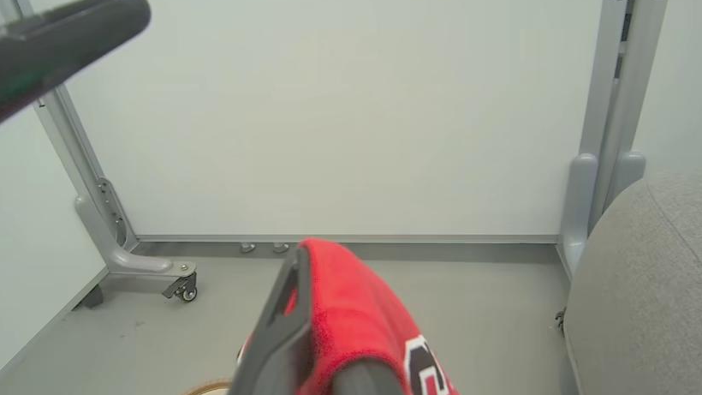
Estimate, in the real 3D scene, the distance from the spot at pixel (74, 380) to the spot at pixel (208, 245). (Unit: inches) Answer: 16.7 inches
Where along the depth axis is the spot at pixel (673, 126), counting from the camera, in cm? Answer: Maybe 66.6 centimeters.
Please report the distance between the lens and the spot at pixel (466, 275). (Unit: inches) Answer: Somewhere near 32.3 inches.
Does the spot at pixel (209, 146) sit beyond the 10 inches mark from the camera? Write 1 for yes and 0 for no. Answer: 1
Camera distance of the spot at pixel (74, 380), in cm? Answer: That's 68.2 centimeters.
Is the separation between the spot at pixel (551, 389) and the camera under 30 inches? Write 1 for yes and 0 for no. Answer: 1
